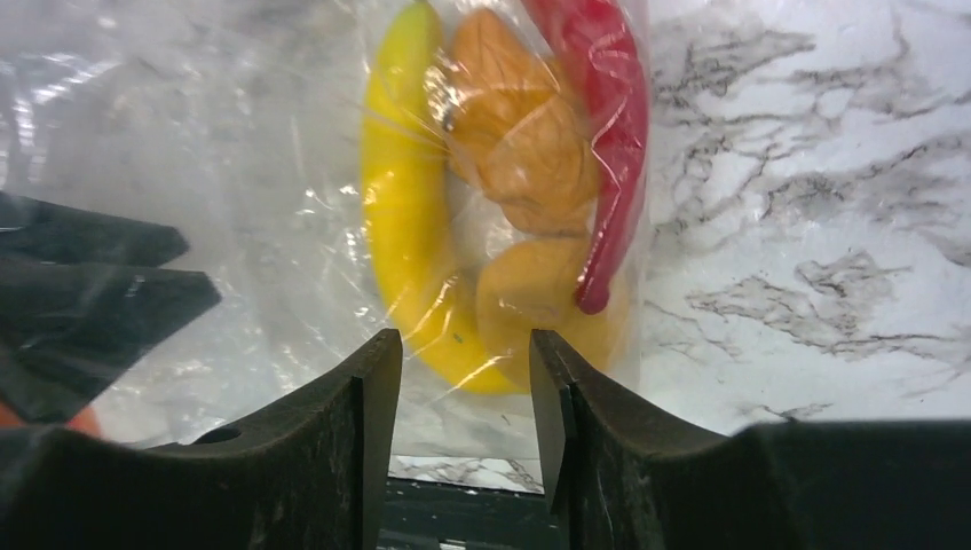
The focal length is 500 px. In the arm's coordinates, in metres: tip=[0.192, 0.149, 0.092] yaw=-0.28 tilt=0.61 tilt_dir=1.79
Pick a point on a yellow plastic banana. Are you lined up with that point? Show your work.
Yellow plastic banana: pixel (426, 295)
Where the gripper would land if lowered vertically: (497, 300)
Offset right in the picture ≈ -0.034 m
Offset up in the picture ≈ -0.008 m
Picture right, in the arm's axes = (cos(yaw), sin(yaw)) = (cos(-0.28), sin(-0.28)) = (0.961, -0.276)
Picture up, in the arm's axes = (-sin(yaw), cos(yaw)) = (0.276, 0.961)
Move = offset right × picture right + offset up × picture up = -0.034 × (0.961, -0.276) + (-0.008) × (0.276, 0.961) = (-0.035, 0.002) m
Goal = tip + move = (0.192, 0.149) + (-0.035, 0.002) = (0.157, 0.151) m
Length of the move = √((-0.035)² + 0.002²) = 0.035 m
Lined up (within 0.02 m)? 0.035 ≥ 0.02, so no
